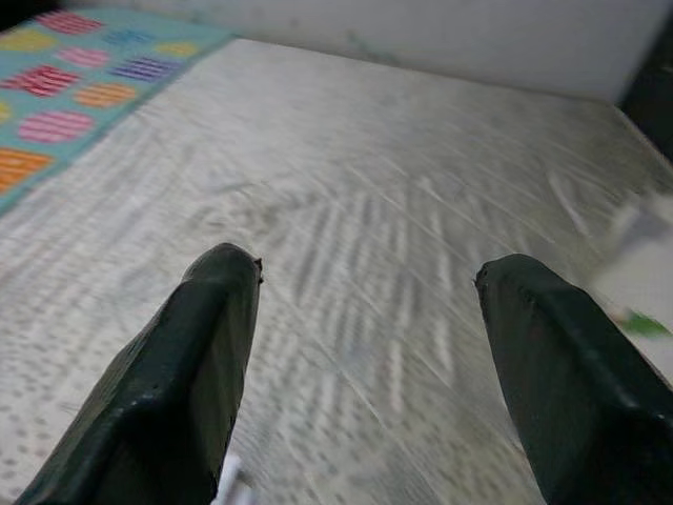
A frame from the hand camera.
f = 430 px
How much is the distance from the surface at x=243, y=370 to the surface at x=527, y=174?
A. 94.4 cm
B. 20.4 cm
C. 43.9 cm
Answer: A
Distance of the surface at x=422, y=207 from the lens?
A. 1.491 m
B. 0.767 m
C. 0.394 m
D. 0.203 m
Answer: B
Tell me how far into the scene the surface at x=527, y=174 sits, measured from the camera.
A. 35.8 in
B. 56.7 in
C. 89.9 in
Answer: A
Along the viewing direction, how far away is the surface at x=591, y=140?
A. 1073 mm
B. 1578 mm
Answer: A
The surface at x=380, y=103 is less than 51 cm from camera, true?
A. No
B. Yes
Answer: A
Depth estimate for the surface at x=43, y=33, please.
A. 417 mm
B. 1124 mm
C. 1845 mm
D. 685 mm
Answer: B
